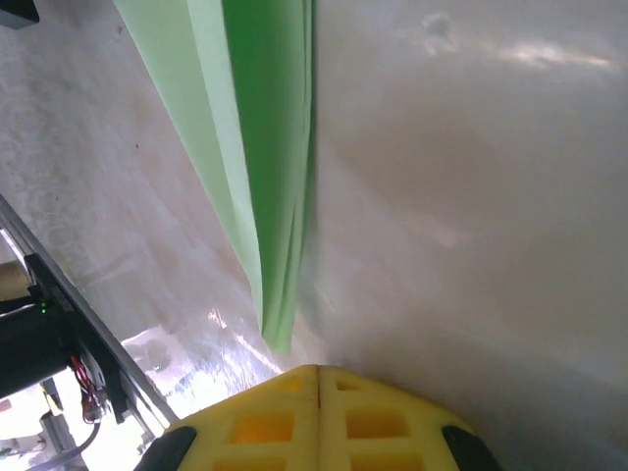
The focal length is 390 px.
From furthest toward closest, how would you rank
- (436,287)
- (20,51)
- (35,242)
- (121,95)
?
1. (35,242)
2. (20,51)
3. (121,95)
4. (436,287)

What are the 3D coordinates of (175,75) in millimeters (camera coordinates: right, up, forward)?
(-36, 43, 100)

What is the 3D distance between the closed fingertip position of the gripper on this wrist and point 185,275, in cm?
6.9

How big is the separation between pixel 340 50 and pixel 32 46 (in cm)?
18.8

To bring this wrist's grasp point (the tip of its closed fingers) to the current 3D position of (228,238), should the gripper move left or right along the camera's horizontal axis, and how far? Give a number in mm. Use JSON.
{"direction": "left", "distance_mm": 25}

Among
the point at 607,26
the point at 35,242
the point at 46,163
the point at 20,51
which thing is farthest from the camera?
the point at 35,242

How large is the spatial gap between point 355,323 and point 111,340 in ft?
0.789

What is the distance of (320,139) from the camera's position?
0.073m

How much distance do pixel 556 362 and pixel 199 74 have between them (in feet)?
0.302

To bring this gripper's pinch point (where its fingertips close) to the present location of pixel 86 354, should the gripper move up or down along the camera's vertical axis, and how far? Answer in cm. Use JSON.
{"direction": "down", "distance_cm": 5.4}

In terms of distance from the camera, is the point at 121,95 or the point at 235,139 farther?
the point at 121,95

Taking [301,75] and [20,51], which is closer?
[301,75]

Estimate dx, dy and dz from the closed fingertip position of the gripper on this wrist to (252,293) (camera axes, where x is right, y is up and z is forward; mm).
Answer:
(-18, 20, 16)

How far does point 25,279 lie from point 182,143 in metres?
0.475

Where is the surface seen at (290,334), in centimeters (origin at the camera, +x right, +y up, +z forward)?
(-0.6, -2.4, 10.0)

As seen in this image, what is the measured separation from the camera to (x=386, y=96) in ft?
0.201

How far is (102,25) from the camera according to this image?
0.123 m

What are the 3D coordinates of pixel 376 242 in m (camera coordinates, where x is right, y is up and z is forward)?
(0.012, -0.001, 0.072)

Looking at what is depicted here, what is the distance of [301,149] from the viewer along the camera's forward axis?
7.4 centimetres

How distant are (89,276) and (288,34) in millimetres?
236

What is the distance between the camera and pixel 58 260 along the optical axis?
306 millimetres

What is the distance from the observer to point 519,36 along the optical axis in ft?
0.152

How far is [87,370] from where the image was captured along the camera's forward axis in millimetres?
314

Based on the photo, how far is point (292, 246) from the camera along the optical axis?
85mm

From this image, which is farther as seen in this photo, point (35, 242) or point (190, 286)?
point (35, 242)

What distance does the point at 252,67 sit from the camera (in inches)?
2.68

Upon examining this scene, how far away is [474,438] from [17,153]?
35.4 cm
